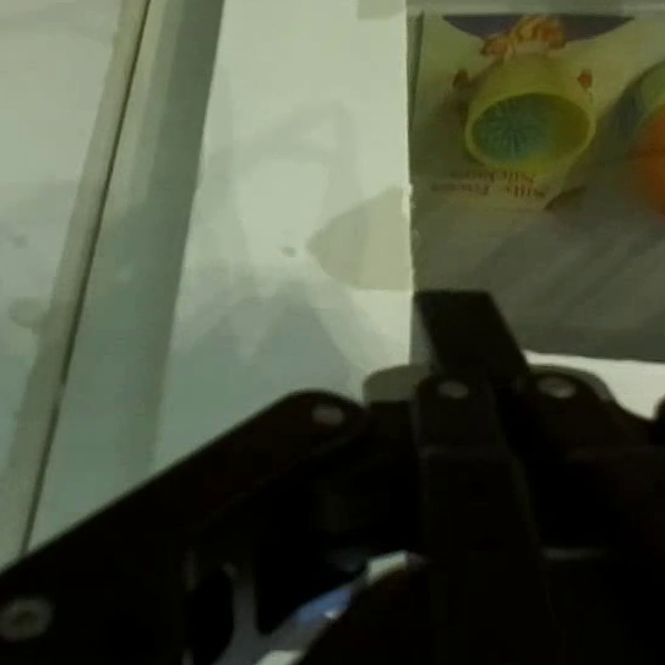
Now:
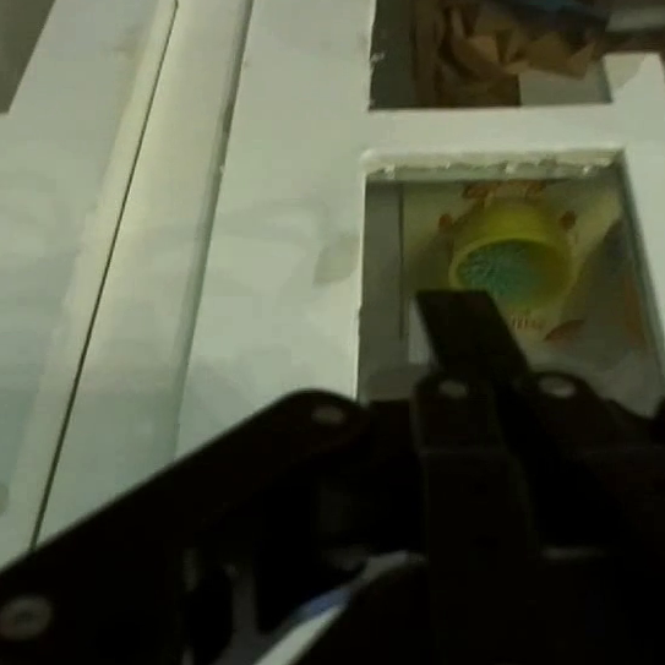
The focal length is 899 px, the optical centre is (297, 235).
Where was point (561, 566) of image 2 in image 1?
on the gripper
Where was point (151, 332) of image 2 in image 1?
[175, 169]
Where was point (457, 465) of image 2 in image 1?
on the gripper
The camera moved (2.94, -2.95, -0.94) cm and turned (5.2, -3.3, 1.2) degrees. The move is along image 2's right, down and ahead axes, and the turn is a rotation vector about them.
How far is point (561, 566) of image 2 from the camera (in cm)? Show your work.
In image 1: it moves with the camera, so can't triangulate
Depth ≈ 9.3 cm
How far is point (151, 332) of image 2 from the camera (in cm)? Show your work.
In image 1: (175, 169)
Lens distortion: small
Corrected for the turn = (175, 169) rotated by (-5.2, 3.3, -1.2) degrees = (227, 253)
Disparity in y = 253 - 332 = -79 px
Pixels from centre = 253 - 235 = 18 px
Depth = (focal length · move down - pixels from centre · move ahead) / disparity = (899 · (-2.95) - 18 · (-0.94)) / (-79) = (-2652.05 - (-16.92)) / (-79) = -2635.13 / (-79) = 33.4 cm
